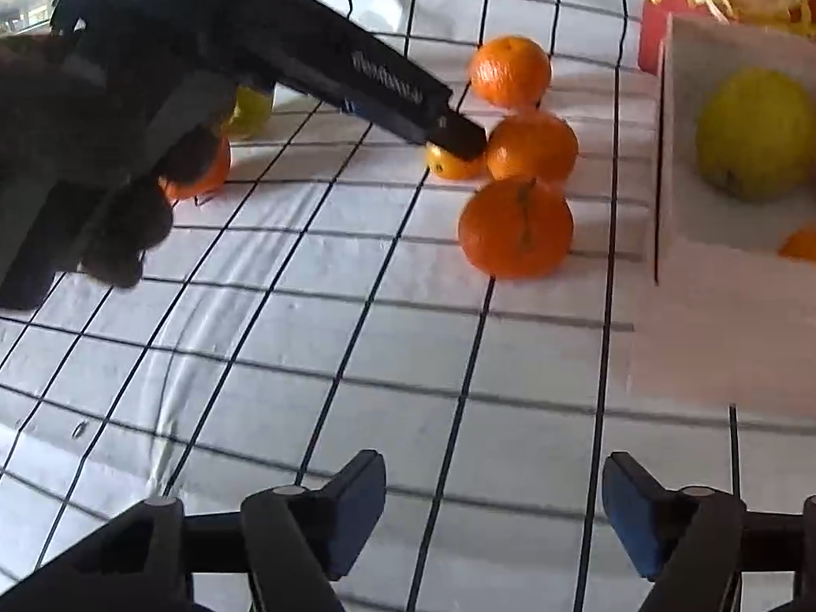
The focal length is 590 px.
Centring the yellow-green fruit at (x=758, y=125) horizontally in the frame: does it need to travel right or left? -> left
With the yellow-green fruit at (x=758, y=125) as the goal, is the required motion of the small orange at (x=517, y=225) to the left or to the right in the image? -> right
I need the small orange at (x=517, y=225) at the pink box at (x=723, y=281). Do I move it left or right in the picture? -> right
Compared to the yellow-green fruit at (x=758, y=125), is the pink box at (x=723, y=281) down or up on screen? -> down
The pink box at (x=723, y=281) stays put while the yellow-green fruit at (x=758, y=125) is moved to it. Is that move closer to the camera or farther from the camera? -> closer
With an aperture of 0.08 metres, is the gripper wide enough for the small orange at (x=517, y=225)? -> yep
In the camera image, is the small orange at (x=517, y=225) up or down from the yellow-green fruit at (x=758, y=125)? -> down
